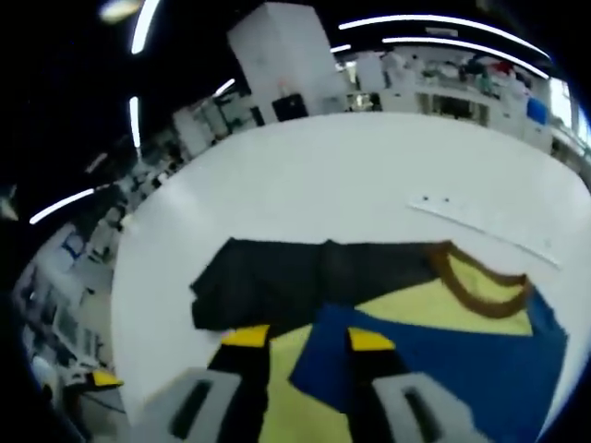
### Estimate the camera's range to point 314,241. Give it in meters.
0.256 m

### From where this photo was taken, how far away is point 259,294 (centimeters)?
21.5 cm

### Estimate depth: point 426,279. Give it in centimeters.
16.2 cm

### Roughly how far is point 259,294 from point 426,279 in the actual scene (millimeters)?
182 mm

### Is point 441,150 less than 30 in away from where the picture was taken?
yes

